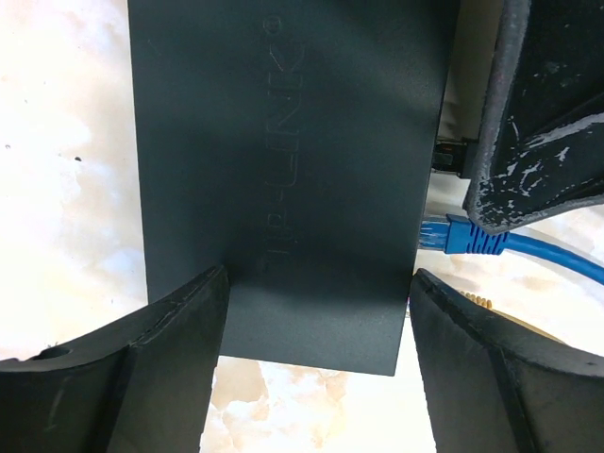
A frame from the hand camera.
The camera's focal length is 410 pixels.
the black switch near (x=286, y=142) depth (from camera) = 13 centimetres
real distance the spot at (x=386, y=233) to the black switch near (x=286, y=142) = 5 centimetres
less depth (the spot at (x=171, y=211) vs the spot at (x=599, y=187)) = The spot at (x=599, y=187)
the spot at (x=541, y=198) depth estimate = 11 centimetres
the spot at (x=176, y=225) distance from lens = 15 centimetres
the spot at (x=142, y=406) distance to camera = 8 centimetres
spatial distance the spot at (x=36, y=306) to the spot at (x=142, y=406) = 16 centimetres
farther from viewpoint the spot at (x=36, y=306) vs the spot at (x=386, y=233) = The spot at (x=36, y=306)
